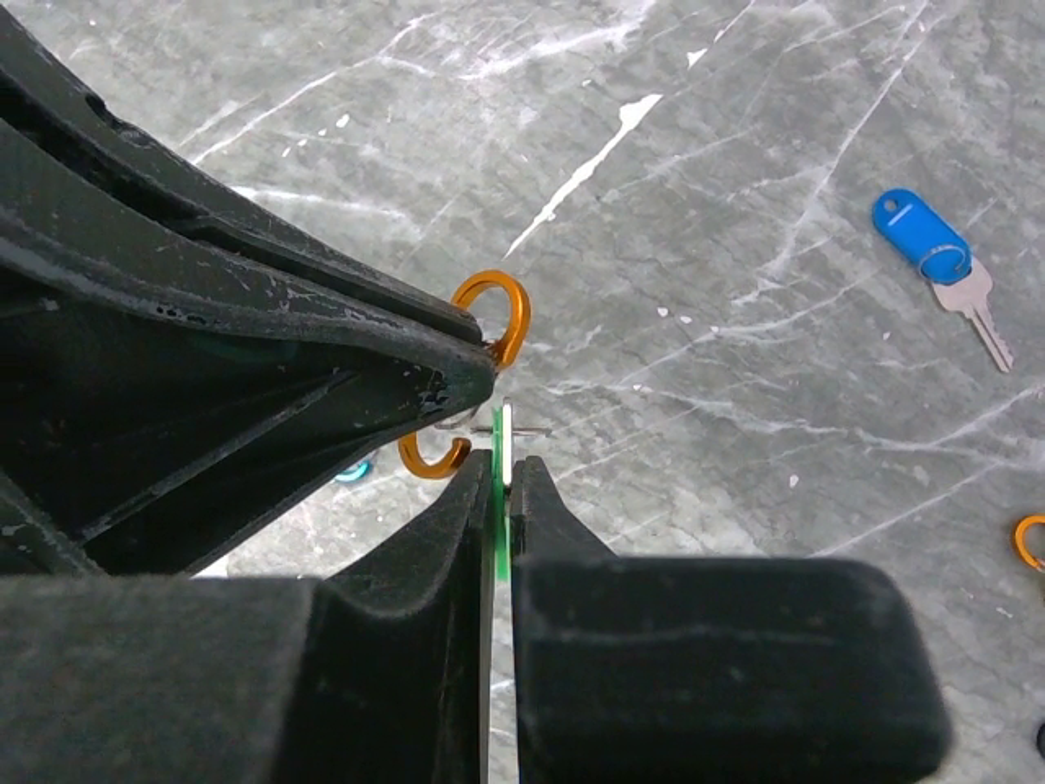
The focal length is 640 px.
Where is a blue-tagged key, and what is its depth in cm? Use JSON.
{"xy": [923, 237], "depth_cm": 27.2}
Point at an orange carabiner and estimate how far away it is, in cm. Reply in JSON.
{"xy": [502, 350], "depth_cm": 14.3}
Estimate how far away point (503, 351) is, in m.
0.143
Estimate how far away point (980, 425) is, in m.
0.275
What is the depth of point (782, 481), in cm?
28.0
